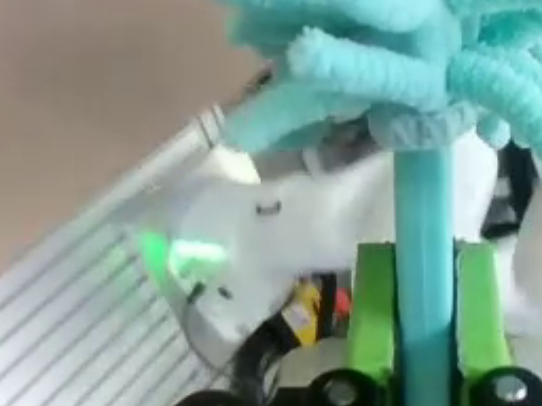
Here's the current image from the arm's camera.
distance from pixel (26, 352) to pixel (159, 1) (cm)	41.4
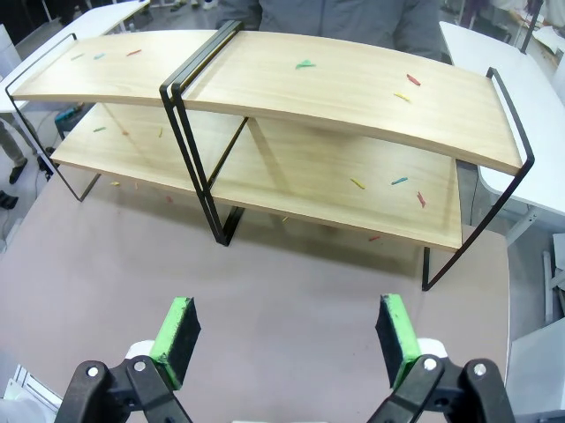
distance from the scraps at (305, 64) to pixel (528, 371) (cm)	124.3
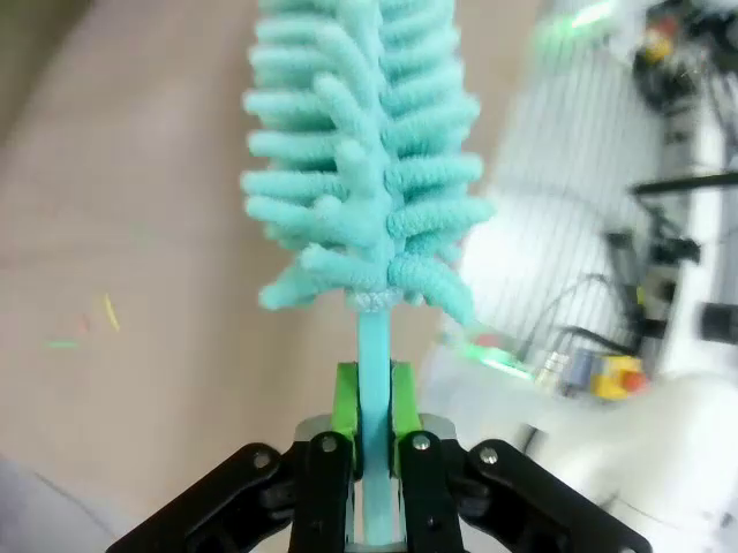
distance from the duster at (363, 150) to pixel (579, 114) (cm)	73.4
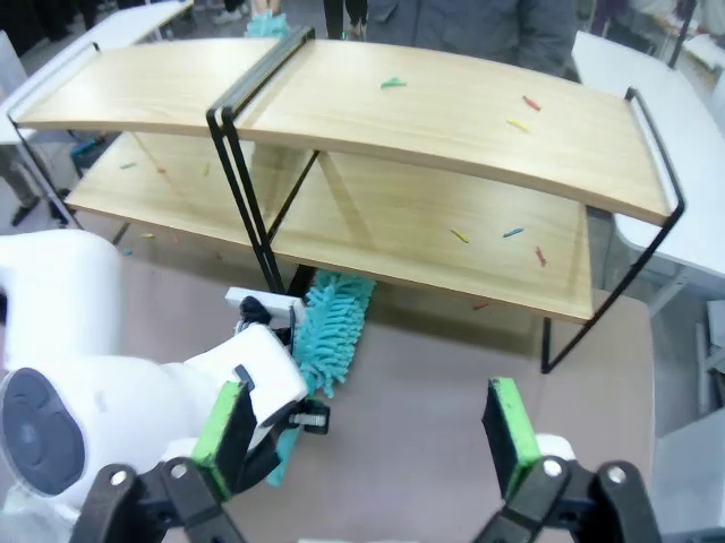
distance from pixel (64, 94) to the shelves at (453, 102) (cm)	53.4
